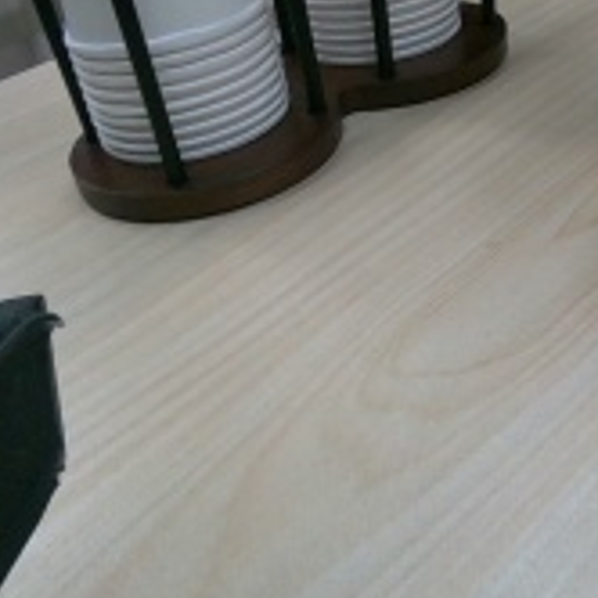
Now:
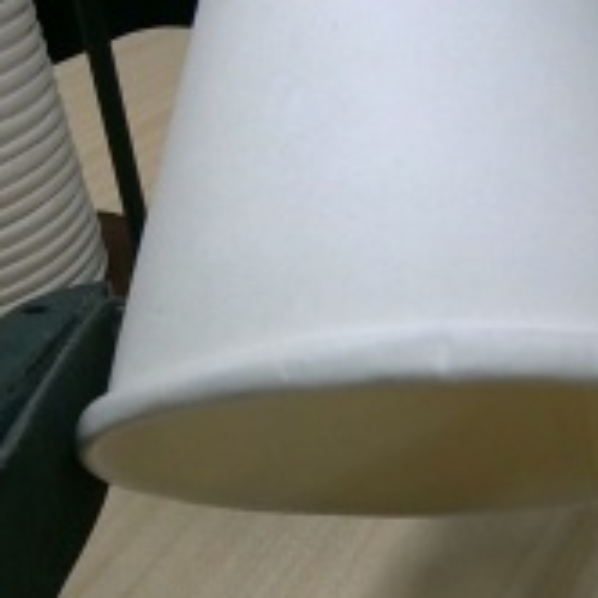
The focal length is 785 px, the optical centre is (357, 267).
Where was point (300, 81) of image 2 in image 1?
out of view
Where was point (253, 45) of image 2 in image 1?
out of view
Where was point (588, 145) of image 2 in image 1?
out of view
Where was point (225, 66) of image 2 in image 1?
out of view
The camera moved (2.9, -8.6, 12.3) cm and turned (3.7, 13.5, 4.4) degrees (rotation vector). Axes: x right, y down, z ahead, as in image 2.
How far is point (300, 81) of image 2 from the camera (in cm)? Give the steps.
In image 1: out of view, so can't triangulate
Depth ≈ 7.1 cm
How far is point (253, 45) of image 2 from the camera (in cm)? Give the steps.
In image 1: out of view, so can't triangulate
Depth ≈ 7.7 cm
